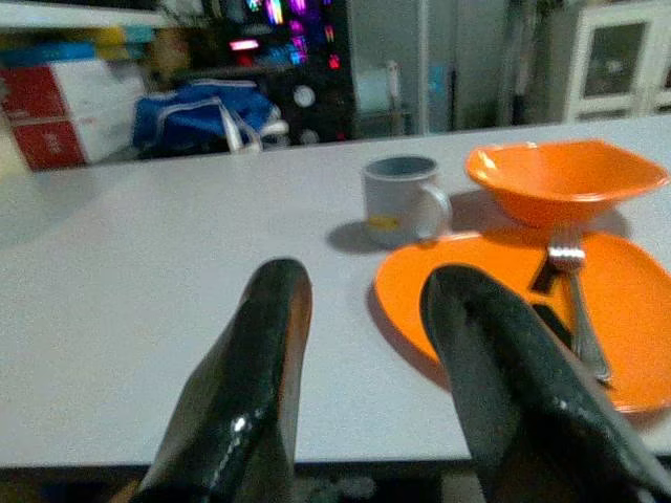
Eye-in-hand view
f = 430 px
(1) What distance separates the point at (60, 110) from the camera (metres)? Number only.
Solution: 0.867
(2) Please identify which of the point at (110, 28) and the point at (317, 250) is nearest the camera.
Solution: point at (317, 250)
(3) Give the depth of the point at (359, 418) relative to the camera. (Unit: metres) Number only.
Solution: 0.254
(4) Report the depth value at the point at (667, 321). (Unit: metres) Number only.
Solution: 0.284
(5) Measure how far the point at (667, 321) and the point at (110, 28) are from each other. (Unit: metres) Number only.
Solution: 1.111
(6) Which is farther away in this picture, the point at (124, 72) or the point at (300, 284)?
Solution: point at (124, 72)
